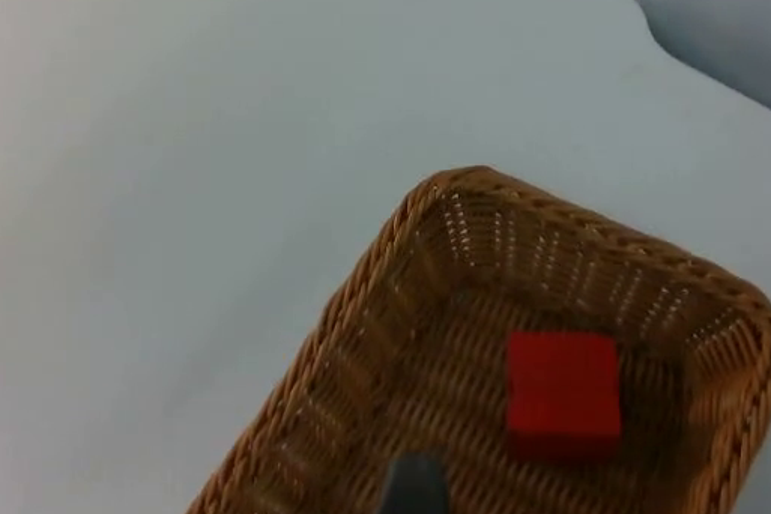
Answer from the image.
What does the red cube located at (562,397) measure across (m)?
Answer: Close to 0.049 m.
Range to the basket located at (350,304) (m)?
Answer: Its depth is about 0.439 m.
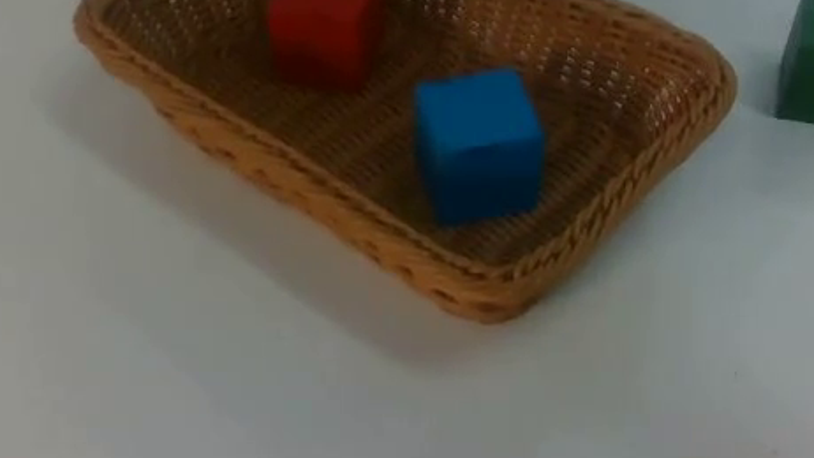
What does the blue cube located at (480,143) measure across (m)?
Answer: Close to 0.062 m.
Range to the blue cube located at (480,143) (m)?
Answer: Its depth is about 0.486 m.
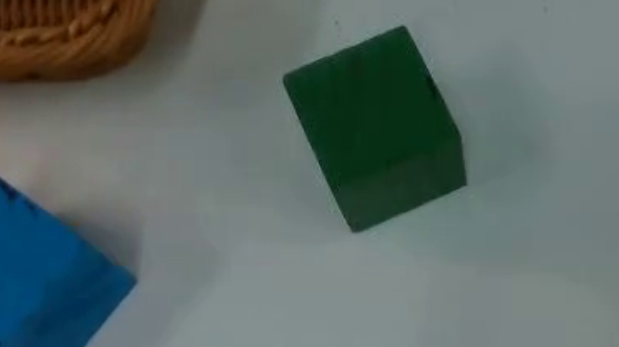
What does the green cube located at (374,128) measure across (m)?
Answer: Close to 0.048 m.
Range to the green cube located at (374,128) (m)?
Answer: Its depth is about 0.350 m.
